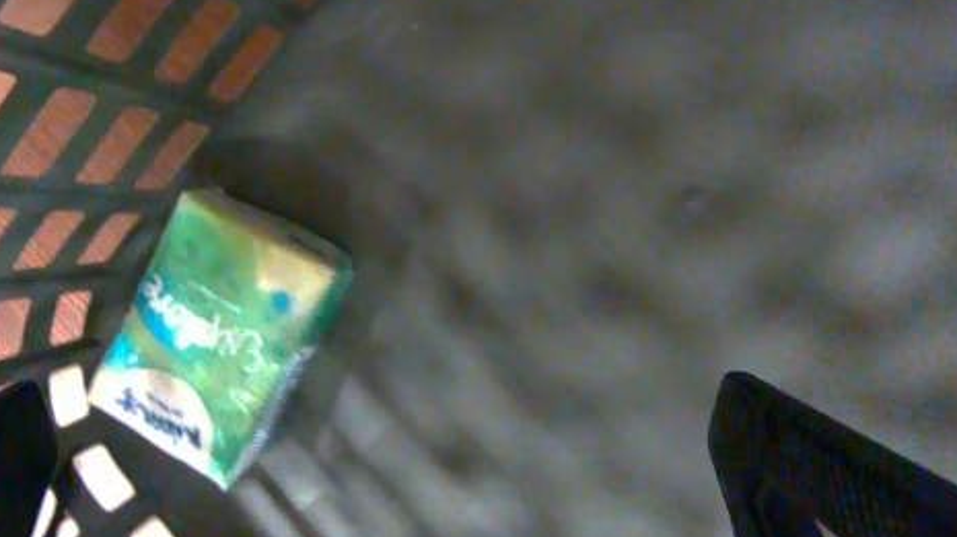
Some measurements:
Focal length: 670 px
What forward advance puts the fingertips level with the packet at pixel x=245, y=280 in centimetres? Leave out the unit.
8.5
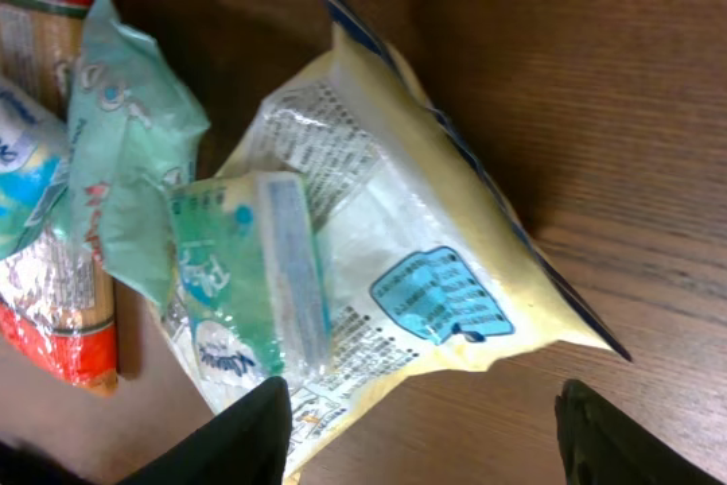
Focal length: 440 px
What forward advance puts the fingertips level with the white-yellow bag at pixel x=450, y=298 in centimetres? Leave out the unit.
4.7
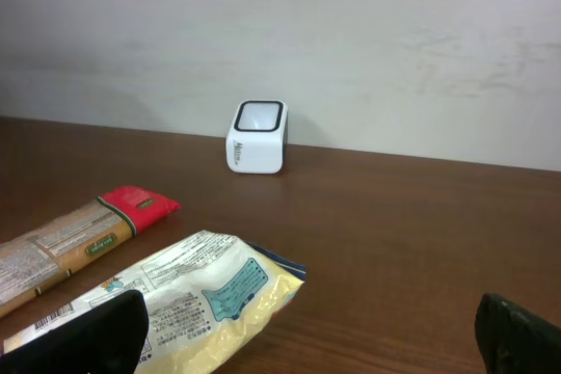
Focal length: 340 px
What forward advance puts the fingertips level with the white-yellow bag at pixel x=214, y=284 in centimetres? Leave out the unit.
16.1
